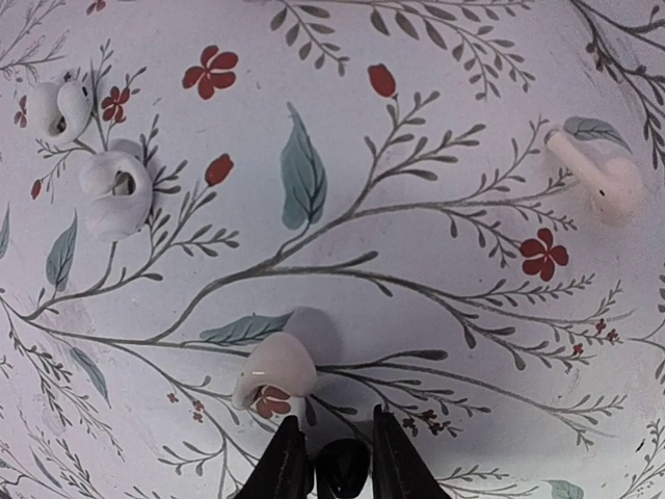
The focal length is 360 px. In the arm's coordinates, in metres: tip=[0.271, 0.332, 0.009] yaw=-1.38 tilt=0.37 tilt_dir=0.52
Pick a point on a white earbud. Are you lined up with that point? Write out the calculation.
White earbud: at (58, 109)
Going straight down, the gripper lands at: (339, 424)
Gap right in the picture ~ -0.091 m
Gap up in the picture ~ 0.101 m
Picture right, in the arm's axes = (cos(yaw), sin(yaw)) = (cos(-1.38), sin(-1.38)) = (0.190, -0.982)
Picture up, in the arm's axes = (-sin(yaw), cos(yaw)) = (0.982, 0.190)
Move = gap right * picture right + gap up * picture up = -0.091 * (0.190, -0.982) + 0.101 * (0.982, 0.190) = (0.082, 0.109) m
New position = tip + move = (0.271, 0.332) + (0.082, 0.109) = (0.353, 0.441) m
Length of the move = sqrt(0.082**2 + 0.109**2) = 0.136 m
Lined up (within 0.02 m)? 0.136 >= 0.02, so no
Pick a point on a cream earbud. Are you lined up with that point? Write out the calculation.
Cream earbud: at (116, 215)
Going straight down, the gripper lands at: (339, 424)
Gap right in the picture ~ -0.058 m
Gap up in the picture ~ 0.063 m
Picture right, in the arm's axes = (cos(yaw), sin(yaw)) = (cos(-1.38), sin(-1.38)) = (0.190, -0.982)
Picture up, in the arm's axes = (-sin(yaw), cos(yaw)) = (0.982, 0.190)
Move = gap right * picture right + gap up * picture up = -0.058 * (0.190, -0.982) + 0.063 * (0.982, 0.190) = (0.051, 0.069) m
New position = tip + move = (0.271, 0.332) + (0.051, 0.069) = (0.322, 0.401) m
Length of the move = sqrt(0.051**2 + 0.069**2) = 0.086 m
Lined up (within 0.02 m)? 0.086 >= 0.02, so no
